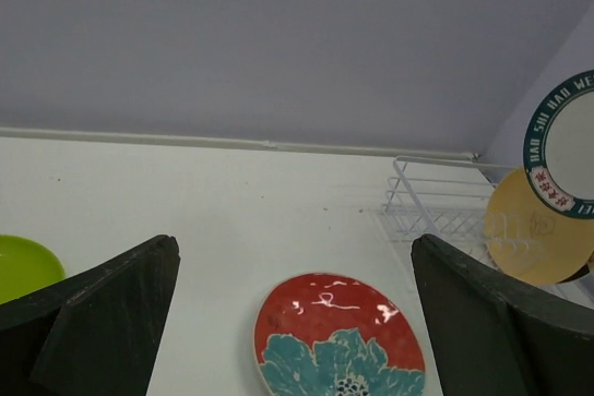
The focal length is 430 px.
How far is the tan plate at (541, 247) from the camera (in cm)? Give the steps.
Actual span ≈ 18.2 cm
Edges: (488, 204), (582, 265)
Apparent span = √((582 - 488)² + (265 - 204)²) = 112 px
Distance from the camera = focal length × actual span / apparent span = 430 × 18.2 / 112 = 69.9 cm
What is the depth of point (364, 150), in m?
0.893
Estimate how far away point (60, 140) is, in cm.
65.4
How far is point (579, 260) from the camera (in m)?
0.617
